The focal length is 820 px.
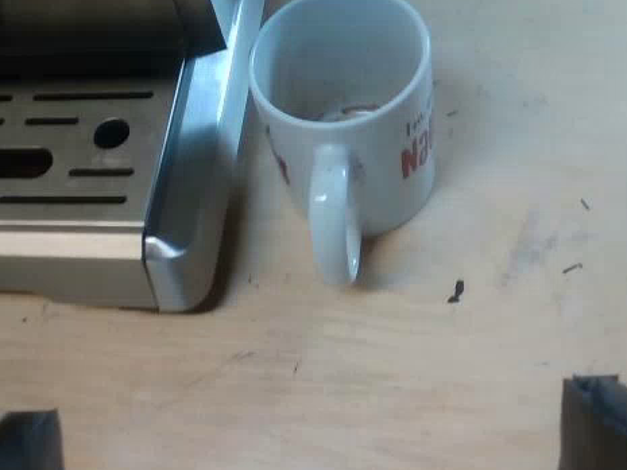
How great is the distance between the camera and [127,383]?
405 millimetres

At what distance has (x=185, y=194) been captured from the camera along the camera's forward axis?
393 mm

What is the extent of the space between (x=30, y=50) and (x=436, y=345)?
268 mm

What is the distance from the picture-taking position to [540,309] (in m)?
0.394

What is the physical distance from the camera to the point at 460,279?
40.8cm

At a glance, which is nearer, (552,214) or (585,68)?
(552,214)

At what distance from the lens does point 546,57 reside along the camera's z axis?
472mm

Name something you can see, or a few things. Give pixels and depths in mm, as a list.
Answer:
- drip tray [11, 205]: 400 mm

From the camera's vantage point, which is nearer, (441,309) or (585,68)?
(441,309)

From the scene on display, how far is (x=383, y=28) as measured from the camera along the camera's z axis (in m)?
0.395

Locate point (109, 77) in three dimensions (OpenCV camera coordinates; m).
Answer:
(-0.107, -0.083, 0.434)

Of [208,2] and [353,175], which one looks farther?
[208,2]

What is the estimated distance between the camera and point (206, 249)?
399mm

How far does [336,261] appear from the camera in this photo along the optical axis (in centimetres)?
36.2

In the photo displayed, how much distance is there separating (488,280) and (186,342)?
0.502 ft

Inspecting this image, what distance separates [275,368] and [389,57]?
0.530 ft

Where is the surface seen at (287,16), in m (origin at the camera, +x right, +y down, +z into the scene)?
(-0.012, -0.101, 0.388)

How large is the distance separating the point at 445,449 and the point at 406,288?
82 millimetres
